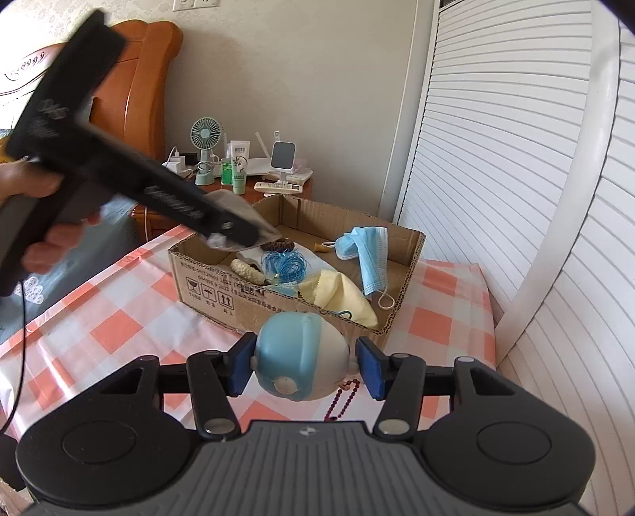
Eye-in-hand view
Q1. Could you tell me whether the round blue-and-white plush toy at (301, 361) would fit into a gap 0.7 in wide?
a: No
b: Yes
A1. a: No

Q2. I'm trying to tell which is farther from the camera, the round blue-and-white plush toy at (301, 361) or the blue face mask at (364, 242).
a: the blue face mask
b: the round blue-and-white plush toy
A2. a: the blue face mask

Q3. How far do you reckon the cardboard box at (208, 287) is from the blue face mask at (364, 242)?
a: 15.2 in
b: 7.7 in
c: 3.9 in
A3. b: 7.7 in

